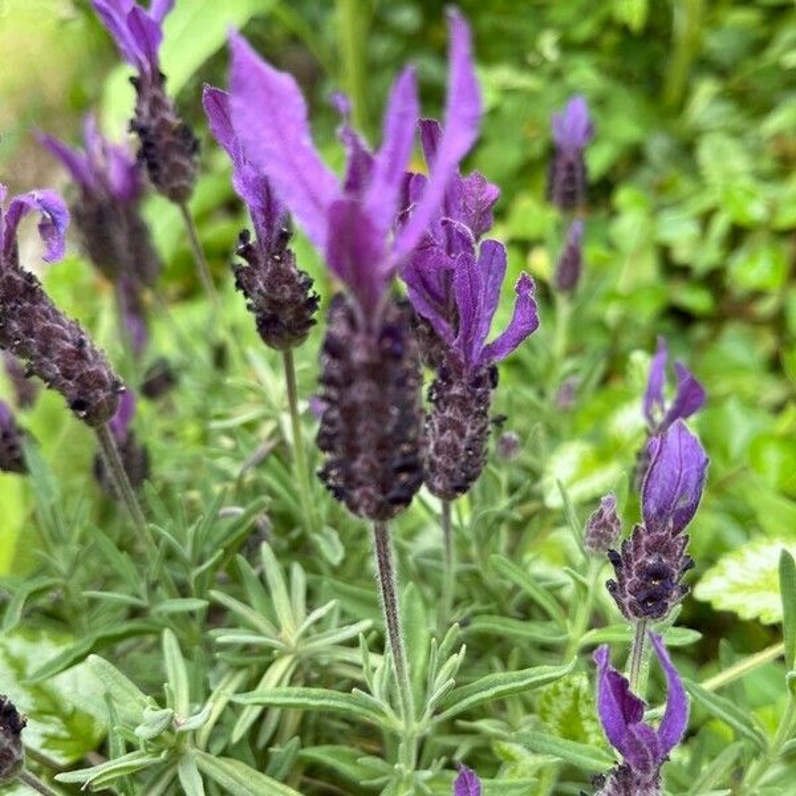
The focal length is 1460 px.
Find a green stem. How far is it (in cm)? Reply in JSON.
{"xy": [394, 629], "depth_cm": 19.0}
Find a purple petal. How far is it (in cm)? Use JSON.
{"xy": [453, 133], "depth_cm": 14.7}
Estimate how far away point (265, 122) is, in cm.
14.7
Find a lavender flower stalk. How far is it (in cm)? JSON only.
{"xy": [364, 268], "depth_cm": 15.0}
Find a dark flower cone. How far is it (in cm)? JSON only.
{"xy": [370, 410], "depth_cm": 16.1}
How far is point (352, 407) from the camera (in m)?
0.161
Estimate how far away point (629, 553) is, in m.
0.199
